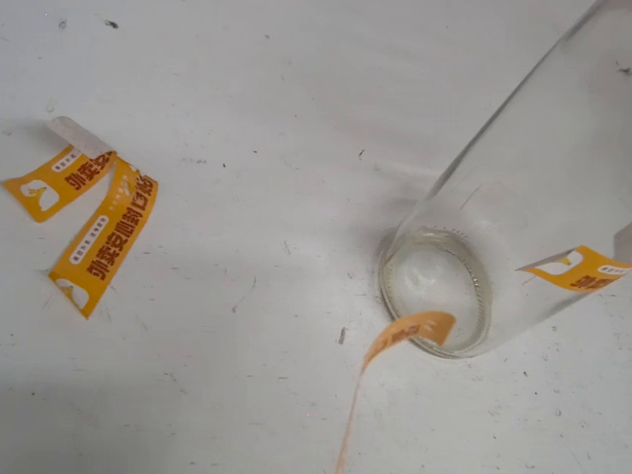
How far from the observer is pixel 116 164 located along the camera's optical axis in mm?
215

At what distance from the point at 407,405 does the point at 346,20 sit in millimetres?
251

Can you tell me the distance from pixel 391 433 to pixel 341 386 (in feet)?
0.097

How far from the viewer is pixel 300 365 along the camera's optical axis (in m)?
0.211

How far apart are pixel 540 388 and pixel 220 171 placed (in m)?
0.196

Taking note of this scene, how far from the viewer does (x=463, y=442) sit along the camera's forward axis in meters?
0.222

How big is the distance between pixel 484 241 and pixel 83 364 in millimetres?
155

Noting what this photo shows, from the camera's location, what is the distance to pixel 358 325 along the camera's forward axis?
23.3 cm

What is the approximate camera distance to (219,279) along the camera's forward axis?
0.715 feet

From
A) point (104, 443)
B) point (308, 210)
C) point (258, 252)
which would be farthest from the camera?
point (308, 210)

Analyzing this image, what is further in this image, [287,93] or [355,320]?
[287,93]

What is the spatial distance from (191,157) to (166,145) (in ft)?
0.041

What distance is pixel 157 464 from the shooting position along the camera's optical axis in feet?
0.559

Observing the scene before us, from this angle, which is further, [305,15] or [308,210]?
[305,15]

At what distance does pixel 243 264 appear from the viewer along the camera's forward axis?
0.227 meters

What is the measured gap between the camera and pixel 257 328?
213 millimetres

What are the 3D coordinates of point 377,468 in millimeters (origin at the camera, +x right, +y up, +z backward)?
(26, -92, -200)

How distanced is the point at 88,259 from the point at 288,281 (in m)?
0.085

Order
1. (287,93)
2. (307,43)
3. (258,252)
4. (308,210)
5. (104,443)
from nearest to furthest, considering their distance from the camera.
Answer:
1. (104,443)
2. (258,252)
3. (308,210)
4. (287,93)
5. (307,43)

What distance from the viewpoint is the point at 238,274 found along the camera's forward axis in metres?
0.223

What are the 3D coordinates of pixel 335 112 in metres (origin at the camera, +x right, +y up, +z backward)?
(0.012, 0.067, -0.304)

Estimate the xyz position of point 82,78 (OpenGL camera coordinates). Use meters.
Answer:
(-0.112, 0.069, -0.246)

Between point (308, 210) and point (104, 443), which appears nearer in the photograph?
point (104, 443)
